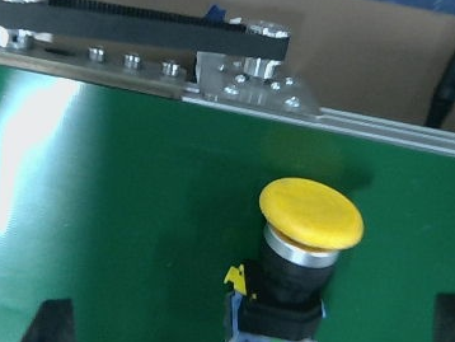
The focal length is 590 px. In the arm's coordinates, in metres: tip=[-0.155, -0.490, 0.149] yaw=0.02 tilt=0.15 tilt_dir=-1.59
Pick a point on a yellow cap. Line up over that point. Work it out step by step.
Yellow cap: at (303, 209)
Spot straight below the gripper: (236, 194)
Gap right in the picture ≈ 0.024 m
Gap up in the picture ≈ 0.000 m
Picture right, in the arm's axes = (cos(yaw), sin(yaw)) = (cos(0.02), sin(0.02)) = (1.000, 0.020)
Picture up, in the arm's axes = (-sin(yaw), cos(yaw)) = (-0.020, 1.000)
Move = gap right × picture right + gap up × picture up = 0.024 × (1.000, 0.020) + 0.000 × (-0.020, 1.000) = (0.024, 0.000) m
Target = tip + move = (-0.155, -0.490) + (0.024, 0.000) = (-0.131, -0.490) m
Distance to move = √(0.024² + 0.000²) = 0.024 m
Lined up already (within 0.02 m)? 0.024 ≥ 0.02, so no
